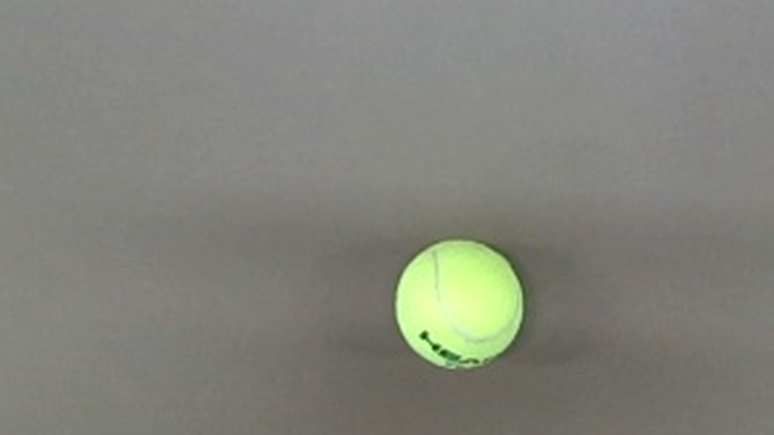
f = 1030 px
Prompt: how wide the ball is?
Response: About 6.7cm

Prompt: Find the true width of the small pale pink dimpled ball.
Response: Not visible

